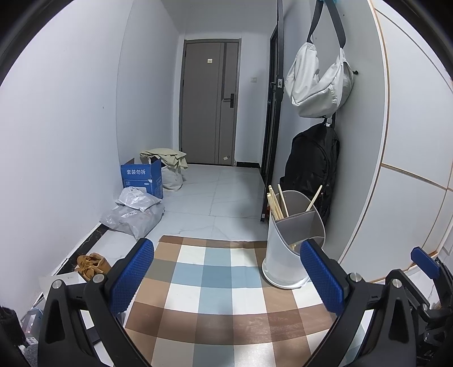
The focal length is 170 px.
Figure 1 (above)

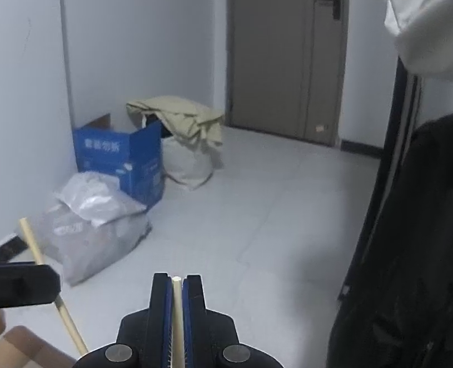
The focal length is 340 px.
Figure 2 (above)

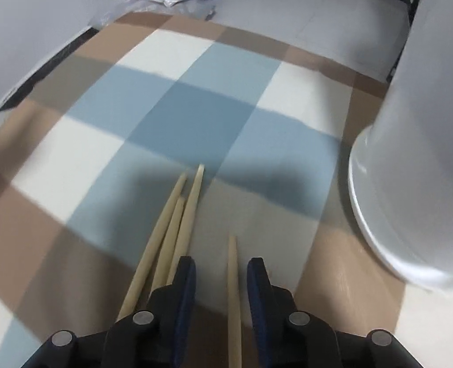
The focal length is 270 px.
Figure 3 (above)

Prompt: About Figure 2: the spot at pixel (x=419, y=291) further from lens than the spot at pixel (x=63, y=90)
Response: nope

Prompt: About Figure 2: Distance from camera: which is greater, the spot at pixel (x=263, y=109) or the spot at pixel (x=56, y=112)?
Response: the spot at pixel (x=263, y=109)

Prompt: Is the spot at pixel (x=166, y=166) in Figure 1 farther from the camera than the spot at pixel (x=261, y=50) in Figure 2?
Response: nope

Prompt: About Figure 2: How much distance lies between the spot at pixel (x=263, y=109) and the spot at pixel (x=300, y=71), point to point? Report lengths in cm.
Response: approximately 40.2 cm

